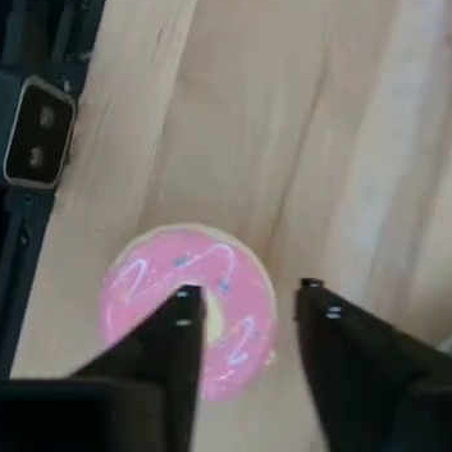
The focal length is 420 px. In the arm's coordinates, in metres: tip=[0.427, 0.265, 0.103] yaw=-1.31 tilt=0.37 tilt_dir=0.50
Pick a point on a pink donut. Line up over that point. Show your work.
Pink donut: at (236, 295)
Where the gripper would land: (247, 267)
Gap right in the image ≈ -0.004 m
Gap up in the image ≈ -0.012 m
Image right, in the arm's axes = (cos(yaw), sin(yaw)) = (cos(-1.31), sin(-1.31)) = (0.258, -0.966)
Image up, in the arm's axes = (-sin(yaw), cos(yaw)) = (0.966, 0.258)
Move = gap right × image right + gap up × image up = -0.004 × (0.258, -0.966) + (-0.012) × (0.966, 0.258) = (-0.013, 0.001) m
New position = tip + move = (0.427, 0.265) + (-0.013, 0.001) = (0.414, 0.266) m
Distance to move = √((-0.013)² + 0.001²) = 0.013 m
Lined up before moving (within 0.02 m)? 0.013 < 0.02, so yes
